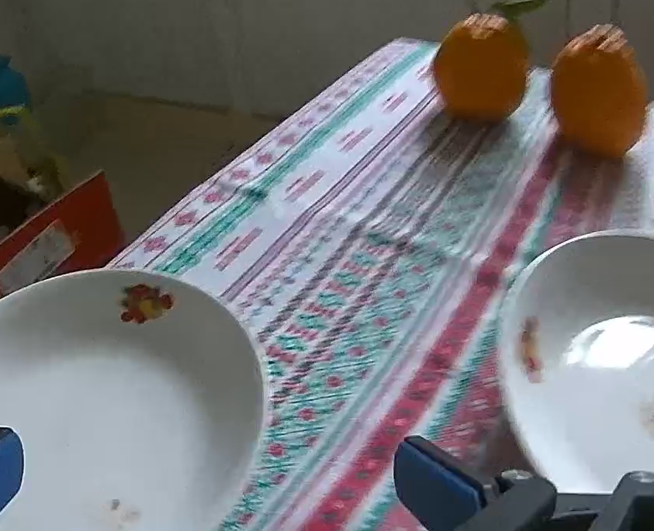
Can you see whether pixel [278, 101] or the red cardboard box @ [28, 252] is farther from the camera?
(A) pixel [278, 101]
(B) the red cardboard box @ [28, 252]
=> (A) pixel [278, 101]
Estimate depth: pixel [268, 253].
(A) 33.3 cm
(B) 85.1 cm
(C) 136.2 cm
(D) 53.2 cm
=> (A) 33.3 cm
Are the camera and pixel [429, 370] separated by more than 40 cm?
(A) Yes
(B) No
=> (B) No
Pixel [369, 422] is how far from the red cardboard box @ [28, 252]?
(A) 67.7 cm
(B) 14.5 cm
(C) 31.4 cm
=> (A) 67.7 cm
